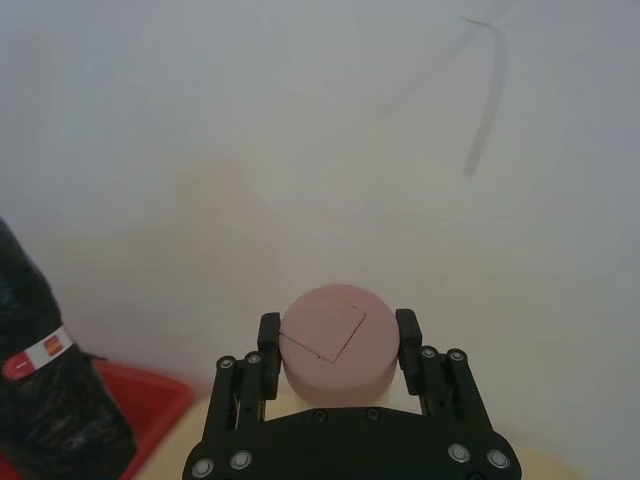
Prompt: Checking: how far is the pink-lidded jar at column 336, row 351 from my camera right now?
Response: 14.8 cm

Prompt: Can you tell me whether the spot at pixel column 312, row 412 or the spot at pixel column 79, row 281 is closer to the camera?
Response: The spot at pixel column 312, row 412

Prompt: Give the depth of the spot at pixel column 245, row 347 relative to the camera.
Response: 39.5 cm

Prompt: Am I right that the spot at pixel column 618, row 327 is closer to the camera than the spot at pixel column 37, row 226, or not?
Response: Yes

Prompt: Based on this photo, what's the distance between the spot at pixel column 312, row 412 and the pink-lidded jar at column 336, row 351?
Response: 4.1 cm

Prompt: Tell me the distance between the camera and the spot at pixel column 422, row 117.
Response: 26.9 cm

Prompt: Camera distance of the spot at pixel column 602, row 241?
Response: 26.8 cm

